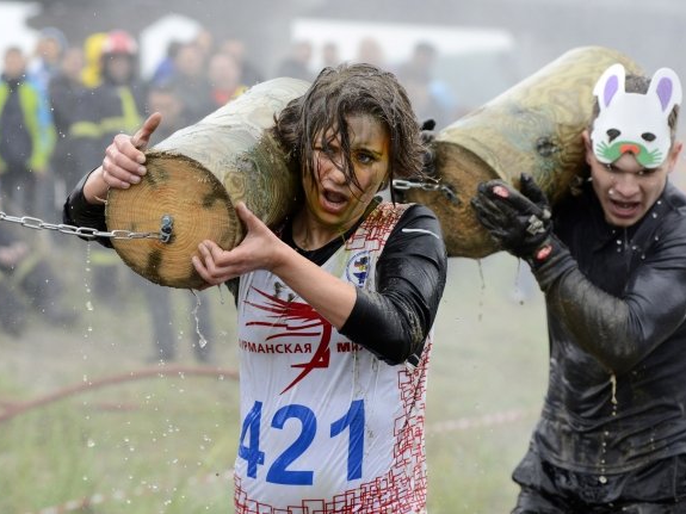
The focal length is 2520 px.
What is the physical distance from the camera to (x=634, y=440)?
8015mm

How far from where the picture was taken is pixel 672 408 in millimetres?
7976

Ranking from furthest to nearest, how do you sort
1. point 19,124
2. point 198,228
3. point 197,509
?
point 19,124, point 197,509, point 198,228

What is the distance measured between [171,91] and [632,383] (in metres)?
10.8

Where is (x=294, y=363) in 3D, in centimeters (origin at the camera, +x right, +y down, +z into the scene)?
(-12, 27, 639)

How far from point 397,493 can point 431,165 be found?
1.47 meters

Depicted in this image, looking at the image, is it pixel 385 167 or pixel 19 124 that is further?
pixel 19 124

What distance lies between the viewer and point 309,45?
852 inches

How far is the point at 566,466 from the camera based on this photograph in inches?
324

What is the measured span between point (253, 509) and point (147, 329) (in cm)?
1221

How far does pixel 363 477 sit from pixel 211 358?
11.4m

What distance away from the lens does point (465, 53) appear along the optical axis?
1145 inches

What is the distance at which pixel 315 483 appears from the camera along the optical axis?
6336 mm

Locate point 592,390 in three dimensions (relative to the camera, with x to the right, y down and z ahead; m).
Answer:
(0.80, 0.43, 8.09)

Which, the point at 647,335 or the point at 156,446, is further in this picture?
the point at 156,446

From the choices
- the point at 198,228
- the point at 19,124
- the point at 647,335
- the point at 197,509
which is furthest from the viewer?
the point at 19,124

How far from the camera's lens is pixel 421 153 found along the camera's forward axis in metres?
6.46

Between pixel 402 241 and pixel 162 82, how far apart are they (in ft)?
42.8

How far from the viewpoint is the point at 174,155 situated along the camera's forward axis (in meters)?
5.94

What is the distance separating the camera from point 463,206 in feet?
25.1

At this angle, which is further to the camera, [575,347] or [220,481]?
[220,481]

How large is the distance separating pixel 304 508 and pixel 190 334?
39.8 feet

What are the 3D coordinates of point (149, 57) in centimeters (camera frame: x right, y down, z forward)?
(-166, -171, 2169)
